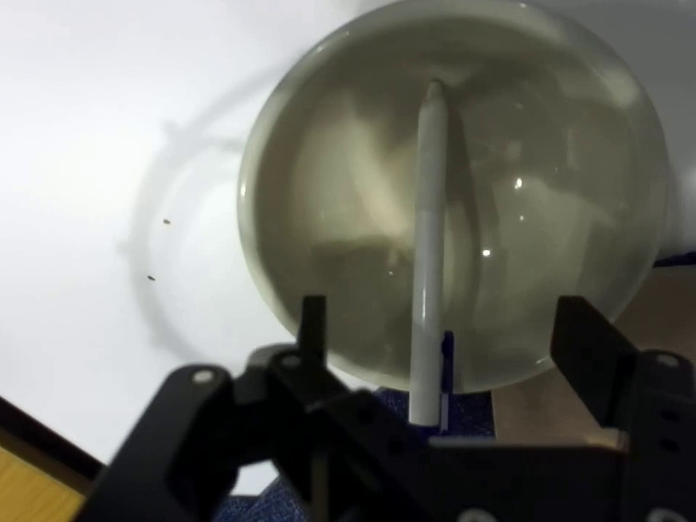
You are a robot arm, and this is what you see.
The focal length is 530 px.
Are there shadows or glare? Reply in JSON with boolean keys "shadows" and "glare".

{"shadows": true, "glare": true}

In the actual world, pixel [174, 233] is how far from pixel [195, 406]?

~0.148 m

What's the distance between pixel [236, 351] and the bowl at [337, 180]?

~0.120 m

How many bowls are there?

There is one bowl.

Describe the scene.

A shiny, pale bowl sits on a white surface, with a white pen that has a blue clip resting in it and over its rim. Black gripper fingers reach in from the bottom of the view. Some dark blue, fabric-like material and a bit of yellowish wood show near the lower edge.

